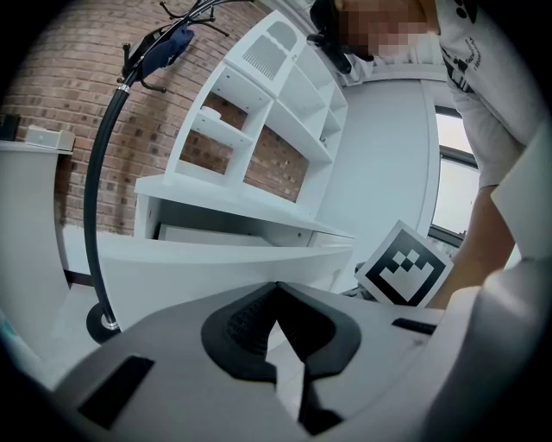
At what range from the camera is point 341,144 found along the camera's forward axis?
1260mm

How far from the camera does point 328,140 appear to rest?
1.033 meters

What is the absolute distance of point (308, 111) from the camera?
86.8 centimetres

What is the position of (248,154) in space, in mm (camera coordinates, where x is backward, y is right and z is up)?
(-540, -120, 286)

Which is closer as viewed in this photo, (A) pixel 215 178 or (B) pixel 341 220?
(A) pixel 215 178

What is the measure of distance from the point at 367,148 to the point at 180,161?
1553 millimetres

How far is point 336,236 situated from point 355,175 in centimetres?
94.6

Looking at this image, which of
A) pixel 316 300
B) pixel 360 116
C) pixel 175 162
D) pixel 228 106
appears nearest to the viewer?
pixel 316 300

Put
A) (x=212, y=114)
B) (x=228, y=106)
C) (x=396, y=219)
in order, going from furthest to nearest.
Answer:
(x=396, y=219)
(x=228, y=106)
(x=212, y=114)

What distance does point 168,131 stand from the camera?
50.1 centimetres

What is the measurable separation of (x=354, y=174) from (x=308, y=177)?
1.563ft

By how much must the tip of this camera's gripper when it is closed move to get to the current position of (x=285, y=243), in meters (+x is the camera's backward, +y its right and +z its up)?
(-0.336, 0.026, -0.034)

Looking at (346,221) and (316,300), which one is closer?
(316,300)

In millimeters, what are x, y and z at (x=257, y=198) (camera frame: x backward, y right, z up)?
(-909, -130, 138)

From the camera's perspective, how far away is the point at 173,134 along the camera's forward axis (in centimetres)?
52.4

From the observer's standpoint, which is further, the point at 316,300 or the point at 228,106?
the point at 228,106

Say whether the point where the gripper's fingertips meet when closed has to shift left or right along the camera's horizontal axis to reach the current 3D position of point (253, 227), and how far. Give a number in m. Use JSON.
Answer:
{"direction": "left", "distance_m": 0.109}

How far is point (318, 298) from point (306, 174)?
1230 mm

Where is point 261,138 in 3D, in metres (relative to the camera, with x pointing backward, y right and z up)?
(-0.866, -0.103, 0.583)

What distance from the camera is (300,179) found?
1.266 m

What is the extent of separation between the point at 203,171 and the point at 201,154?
133 millimetres

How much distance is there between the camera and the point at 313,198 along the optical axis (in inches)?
43.48

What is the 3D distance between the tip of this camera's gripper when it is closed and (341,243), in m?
0.575

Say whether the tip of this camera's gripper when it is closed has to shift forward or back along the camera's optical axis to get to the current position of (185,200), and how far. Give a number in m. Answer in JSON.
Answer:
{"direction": "forward", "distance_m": 0.027}

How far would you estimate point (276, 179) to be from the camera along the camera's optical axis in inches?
42.37

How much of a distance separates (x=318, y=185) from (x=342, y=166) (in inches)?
17.48

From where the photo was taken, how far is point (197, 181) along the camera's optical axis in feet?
1.413
